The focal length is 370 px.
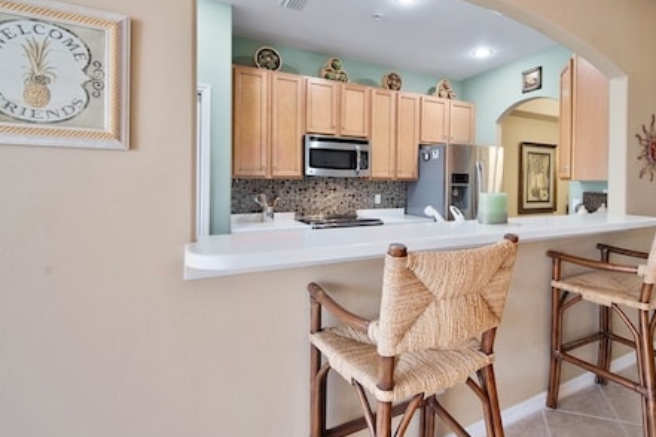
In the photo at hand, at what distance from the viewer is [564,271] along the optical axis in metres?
1.97

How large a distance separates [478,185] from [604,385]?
7.79 feet

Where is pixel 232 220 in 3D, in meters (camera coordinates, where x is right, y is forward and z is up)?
(-0.90, 3.76, 0.00)

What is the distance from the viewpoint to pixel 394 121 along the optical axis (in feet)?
13.5

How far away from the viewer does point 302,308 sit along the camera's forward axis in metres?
1.36

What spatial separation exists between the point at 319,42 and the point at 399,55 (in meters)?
0.93

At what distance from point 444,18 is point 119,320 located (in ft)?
10.2

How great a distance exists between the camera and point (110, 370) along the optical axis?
115cm

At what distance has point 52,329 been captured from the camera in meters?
1.09

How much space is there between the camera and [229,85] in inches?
121

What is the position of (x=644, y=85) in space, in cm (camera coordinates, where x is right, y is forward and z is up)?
(215, 217, 90)

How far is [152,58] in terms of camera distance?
1.09 meters

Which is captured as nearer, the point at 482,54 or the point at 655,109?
the point at 655,109

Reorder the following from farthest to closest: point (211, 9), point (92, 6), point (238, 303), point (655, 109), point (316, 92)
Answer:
1. point (316, 92)
2. point (211, 9)
3. point (655, 109)
4. point (238, 303)
5. point (92, 6)

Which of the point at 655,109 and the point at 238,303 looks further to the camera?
the point at 655,109

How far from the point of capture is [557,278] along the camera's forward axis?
1850mm

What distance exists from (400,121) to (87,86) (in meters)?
3.57

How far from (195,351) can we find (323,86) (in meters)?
3.11

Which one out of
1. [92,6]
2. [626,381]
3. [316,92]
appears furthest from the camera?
[316,92]

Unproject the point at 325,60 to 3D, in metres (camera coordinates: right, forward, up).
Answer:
(-0.01, 4.03, 1.79)

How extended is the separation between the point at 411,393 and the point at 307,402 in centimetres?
50

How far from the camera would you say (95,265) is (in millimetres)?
1097

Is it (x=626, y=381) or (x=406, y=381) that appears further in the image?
(x=626, y=381)
